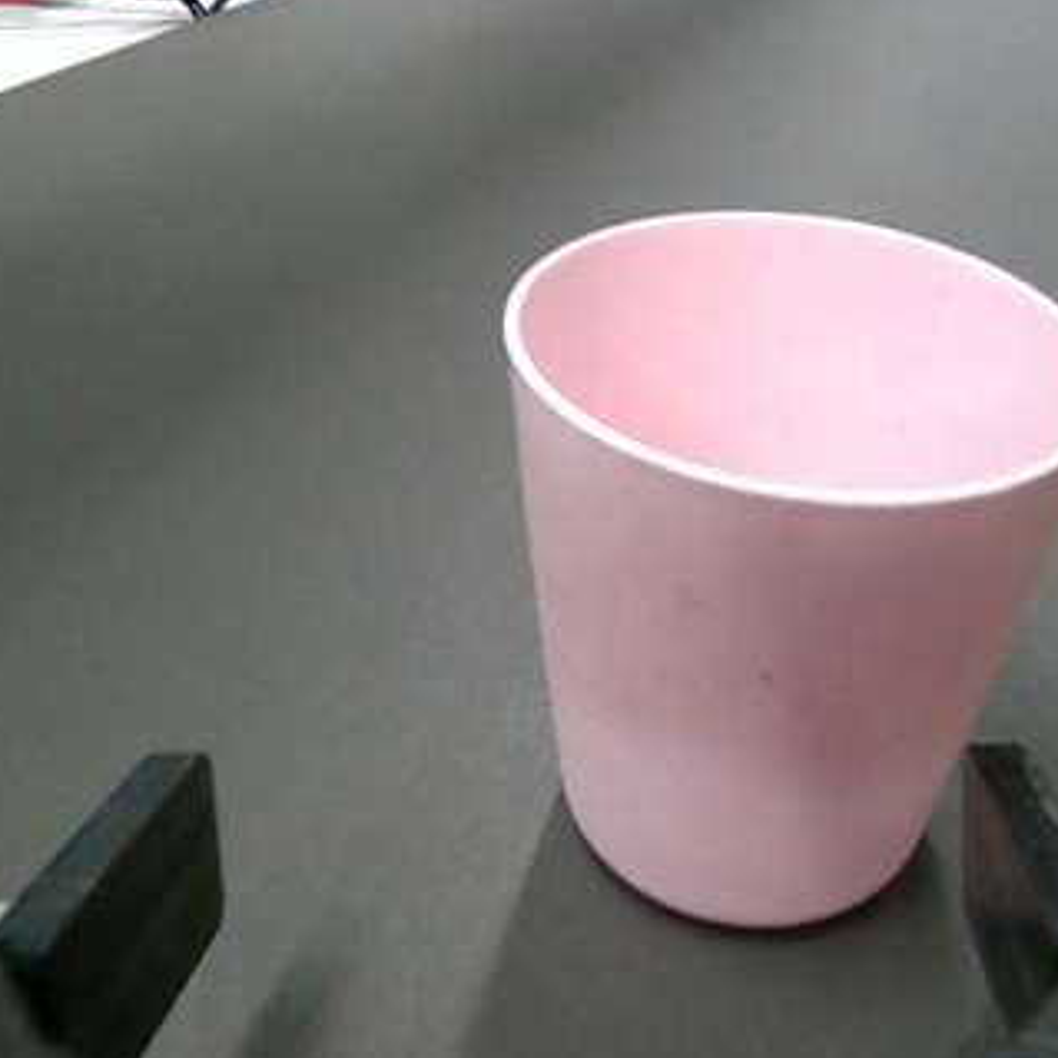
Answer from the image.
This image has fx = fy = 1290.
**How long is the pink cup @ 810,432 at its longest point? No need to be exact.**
10 centimetres

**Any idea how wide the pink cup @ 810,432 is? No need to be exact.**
7 centimetres

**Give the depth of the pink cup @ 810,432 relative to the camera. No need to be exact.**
20 centimetres

